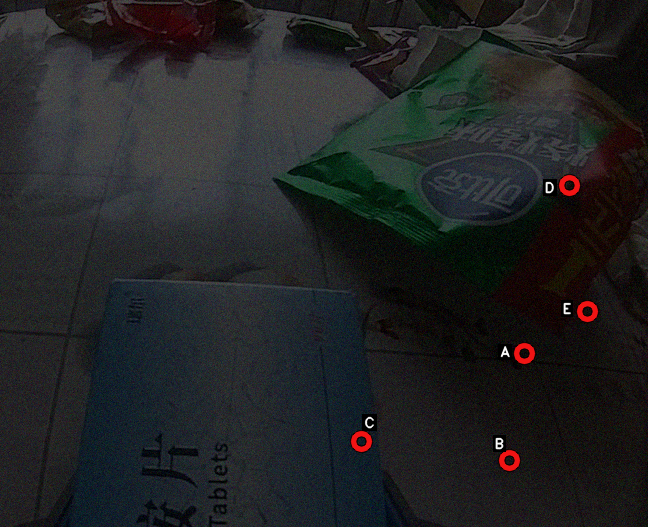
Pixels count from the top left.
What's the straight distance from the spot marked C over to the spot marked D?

0.150 metres

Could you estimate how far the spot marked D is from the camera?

0.184 metres

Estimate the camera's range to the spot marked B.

0.165 metres

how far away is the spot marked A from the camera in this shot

0.210 metres

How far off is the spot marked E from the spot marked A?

0.084 metres

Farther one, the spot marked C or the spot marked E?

the spot marked E

